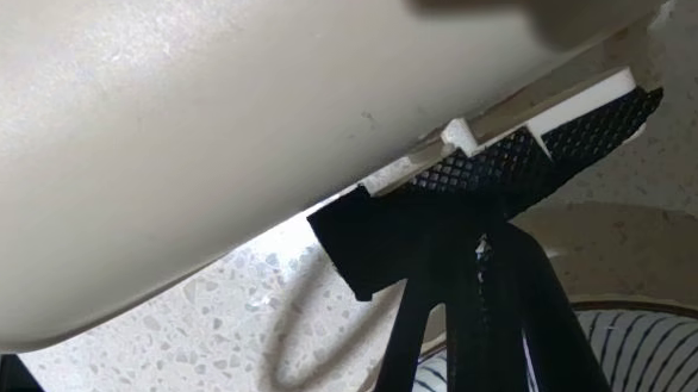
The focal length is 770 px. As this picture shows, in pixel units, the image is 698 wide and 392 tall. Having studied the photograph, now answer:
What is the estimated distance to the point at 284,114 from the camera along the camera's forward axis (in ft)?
0.231

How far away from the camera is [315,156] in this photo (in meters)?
0.074

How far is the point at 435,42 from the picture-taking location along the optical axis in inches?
2.69

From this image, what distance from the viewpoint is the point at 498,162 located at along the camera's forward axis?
4.52 inches

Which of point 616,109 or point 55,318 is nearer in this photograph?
point 55,318

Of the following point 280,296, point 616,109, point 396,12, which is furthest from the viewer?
point 280,296

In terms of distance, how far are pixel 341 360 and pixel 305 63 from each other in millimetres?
188

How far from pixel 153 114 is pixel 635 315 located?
0.167 meters

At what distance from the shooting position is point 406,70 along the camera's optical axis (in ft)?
0.228

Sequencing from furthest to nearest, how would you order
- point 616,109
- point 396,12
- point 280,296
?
point 280,296
point 616,109
point 396,12

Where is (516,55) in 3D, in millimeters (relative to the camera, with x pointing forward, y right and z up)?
(72, 16, 13)

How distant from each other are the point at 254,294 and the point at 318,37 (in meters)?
0.184

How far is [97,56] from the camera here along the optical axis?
0.067 metres

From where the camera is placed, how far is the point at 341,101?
0.071m

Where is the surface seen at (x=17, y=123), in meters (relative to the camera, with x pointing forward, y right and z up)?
(0.069, -0.028, 0.006)

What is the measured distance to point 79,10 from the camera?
66 mm

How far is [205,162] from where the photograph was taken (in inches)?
2.85

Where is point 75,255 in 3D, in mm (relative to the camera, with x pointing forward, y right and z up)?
(76, -26, -6)

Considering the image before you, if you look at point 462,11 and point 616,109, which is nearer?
point 462,11

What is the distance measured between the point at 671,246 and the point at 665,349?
35 mm

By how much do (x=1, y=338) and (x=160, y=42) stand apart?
0.128 ft

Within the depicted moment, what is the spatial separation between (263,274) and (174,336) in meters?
0.037

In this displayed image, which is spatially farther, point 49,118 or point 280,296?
point 280,296
